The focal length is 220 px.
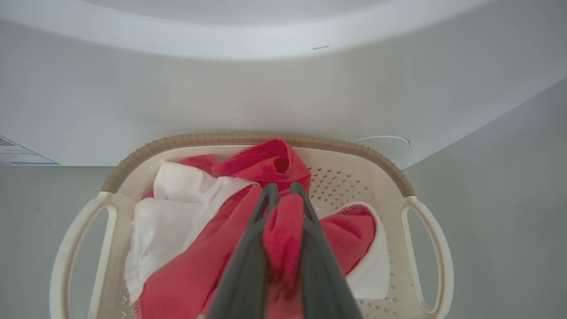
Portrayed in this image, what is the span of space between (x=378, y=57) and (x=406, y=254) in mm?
182

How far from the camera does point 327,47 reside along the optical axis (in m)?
0.154

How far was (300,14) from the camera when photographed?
0.467ft

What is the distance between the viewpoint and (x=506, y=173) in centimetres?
49.8

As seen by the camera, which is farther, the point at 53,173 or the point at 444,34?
the point at 53,173

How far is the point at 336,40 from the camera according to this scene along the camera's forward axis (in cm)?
14.8

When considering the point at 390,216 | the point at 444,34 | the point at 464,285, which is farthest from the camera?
the point at 464,285

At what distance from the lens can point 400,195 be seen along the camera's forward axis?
22.6cm

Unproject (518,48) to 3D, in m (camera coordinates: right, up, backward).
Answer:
(0.152, 0.080, -0.130)

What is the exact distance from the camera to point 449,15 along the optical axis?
12.4 centimetres

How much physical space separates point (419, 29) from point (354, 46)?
4.0 centimetres

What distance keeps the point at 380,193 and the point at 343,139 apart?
85 mm

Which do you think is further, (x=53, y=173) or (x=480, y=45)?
(x=53, y=173)

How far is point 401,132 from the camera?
25.2 centimetres

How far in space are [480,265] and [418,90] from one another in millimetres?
438

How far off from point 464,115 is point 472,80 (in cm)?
5.5

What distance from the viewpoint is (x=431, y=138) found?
256 mm

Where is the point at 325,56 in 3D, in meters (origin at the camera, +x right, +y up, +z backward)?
(0.031, 0.086, -0.161)

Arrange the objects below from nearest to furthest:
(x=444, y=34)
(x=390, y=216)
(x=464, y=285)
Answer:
(x=444, y=34)
(x=390, y=216)
(x=464, y=285)

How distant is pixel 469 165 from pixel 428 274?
27.5 cm

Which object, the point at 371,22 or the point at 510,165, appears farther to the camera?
the point at 510,165

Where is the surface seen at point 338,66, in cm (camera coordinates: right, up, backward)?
(4.3, 8.3, -16.9)

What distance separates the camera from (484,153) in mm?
500
